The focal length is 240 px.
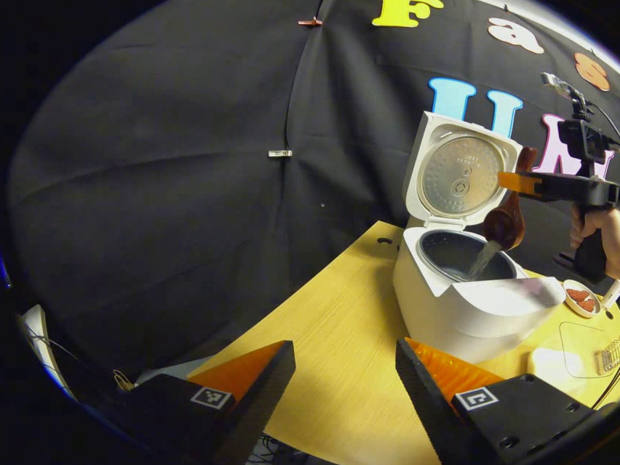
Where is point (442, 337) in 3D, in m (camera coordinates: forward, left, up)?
(0.237, -0.167, -0.155)

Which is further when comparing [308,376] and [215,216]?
[215,216]

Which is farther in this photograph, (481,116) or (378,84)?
(378,84)

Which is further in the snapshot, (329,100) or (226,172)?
(329,100)

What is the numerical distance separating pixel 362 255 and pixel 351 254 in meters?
0.032

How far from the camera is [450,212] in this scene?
0.431 m

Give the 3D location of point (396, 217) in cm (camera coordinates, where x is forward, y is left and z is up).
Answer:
(80.2, -31.4, 6.2)

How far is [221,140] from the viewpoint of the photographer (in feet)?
2.005

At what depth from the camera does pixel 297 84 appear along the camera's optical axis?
2.369ft

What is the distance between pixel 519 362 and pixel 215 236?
0.892 metres

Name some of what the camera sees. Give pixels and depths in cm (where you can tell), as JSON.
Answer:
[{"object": "rice cooker", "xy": [458, 292], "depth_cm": 21.5}, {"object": "wooden spoon", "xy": [506, 220]}]

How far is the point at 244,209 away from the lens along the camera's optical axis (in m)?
0.782

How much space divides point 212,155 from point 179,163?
0.355ft

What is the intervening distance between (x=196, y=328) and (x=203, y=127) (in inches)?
29.48

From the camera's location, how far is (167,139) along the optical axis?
18.64 inches

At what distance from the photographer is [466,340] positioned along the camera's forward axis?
0.211m

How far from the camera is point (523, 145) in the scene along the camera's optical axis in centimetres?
46.2

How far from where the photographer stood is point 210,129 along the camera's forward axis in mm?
566
